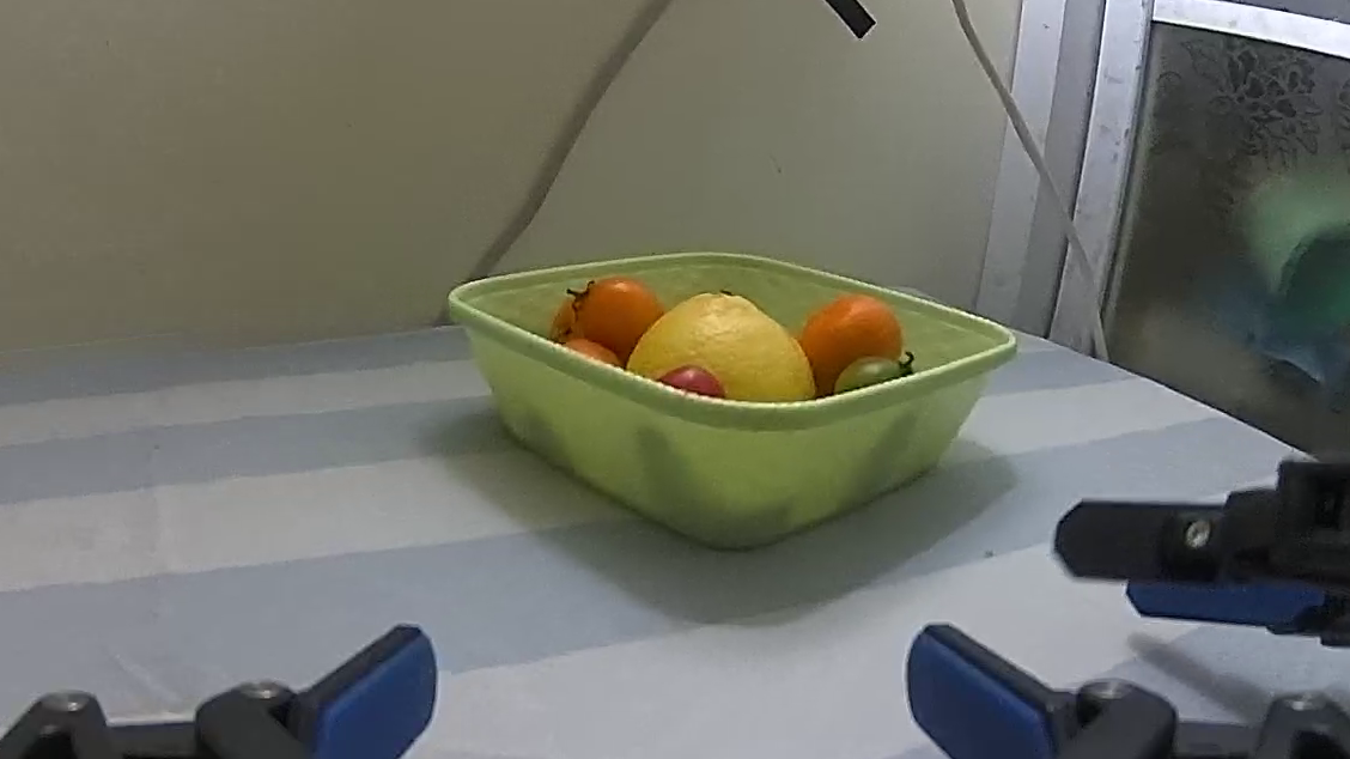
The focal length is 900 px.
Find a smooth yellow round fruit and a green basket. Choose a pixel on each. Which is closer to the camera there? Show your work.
Smooth yellow round fruit: pixel (718, 331), depth ≈ 28.2 cm
Green basket: pixel (731, 477), depth ≈ 25.1 cm
Comparison: 25.1 < 28.2
Closer to the camera: green basket
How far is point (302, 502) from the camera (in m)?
0.275
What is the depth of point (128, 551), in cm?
23.5
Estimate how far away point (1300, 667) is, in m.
0.226
